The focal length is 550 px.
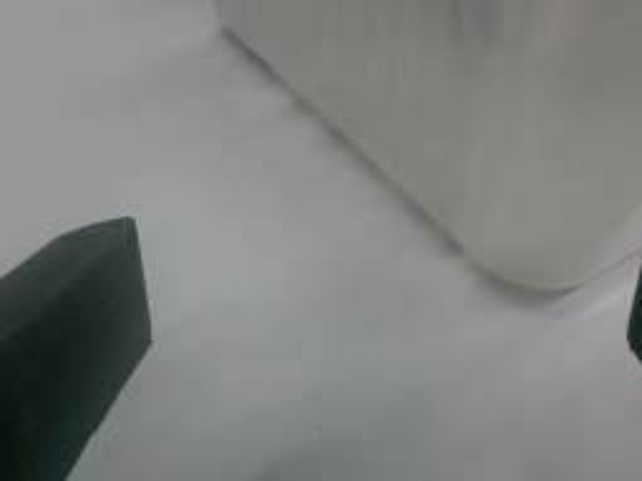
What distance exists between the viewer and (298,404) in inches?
5.29

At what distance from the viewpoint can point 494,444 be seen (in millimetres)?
125

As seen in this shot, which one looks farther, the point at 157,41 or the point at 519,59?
the point at 157,41

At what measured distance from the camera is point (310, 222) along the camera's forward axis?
0.592ft

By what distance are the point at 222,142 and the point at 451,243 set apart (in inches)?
3.73

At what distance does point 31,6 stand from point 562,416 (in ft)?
0.998

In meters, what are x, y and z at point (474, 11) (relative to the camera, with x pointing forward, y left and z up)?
(0.125, -0.036, 0.053)

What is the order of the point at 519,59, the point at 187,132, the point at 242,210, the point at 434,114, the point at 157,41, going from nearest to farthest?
the point at 519,59, the point at 434,114, the point at 242,210, the point at 187,132, the point at 157,41

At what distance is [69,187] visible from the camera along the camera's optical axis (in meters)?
0.190

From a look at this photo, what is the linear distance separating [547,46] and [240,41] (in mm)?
188

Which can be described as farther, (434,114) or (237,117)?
(237,117)

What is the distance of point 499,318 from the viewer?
154 mm

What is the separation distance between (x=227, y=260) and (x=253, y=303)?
0.061 feet

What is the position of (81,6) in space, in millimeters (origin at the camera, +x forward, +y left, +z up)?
(289, 121, 119)

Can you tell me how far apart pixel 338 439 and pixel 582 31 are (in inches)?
4.01

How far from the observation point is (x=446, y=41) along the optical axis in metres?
0.138

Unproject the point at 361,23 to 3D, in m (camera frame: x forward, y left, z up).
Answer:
(0.169, -0.013, 0.066)

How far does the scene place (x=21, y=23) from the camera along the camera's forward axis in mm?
273

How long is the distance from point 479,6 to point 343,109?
83 millimetres

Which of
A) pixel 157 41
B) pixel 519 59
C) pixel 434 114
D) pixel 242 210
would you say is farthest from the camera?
pixel 157 41

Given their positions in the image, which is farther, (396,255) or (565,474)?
(396,255)

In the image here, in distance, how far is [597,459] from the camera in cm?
12.2

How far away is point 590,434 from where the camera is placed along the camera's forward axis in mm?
127
